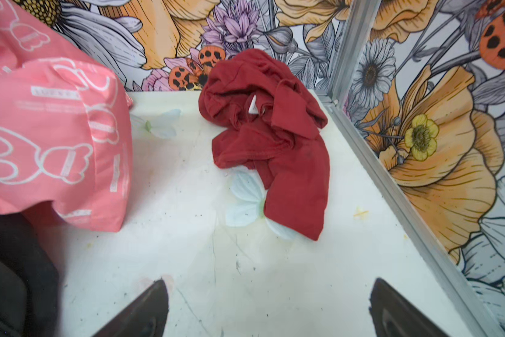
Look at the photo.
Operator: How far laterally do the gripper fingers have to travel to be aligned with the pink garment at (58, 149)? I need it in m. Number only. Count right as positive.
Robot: -0.154
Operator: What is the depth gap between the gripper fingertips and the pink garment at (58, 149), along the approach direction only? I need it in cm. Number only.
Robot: 8.2
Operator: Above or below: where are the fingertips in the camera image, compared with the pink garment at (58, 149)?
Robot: below
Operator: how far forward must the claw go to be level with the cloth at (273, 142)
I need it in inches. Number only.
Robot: 7.5
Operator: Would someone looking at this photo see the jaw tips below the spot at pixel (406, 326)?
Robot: no
